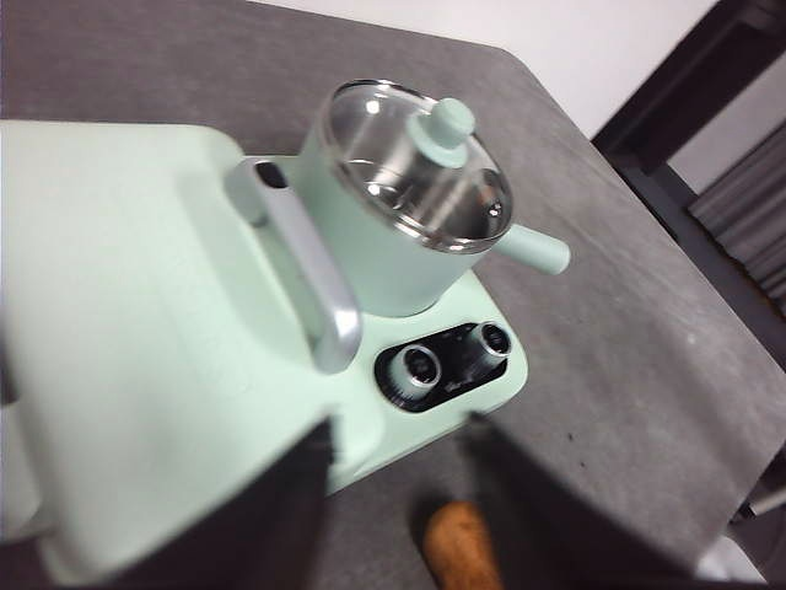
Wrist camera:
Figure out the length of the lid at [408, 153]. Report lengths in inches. 6 in
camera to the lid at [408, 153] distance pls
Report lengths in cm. 39 cm
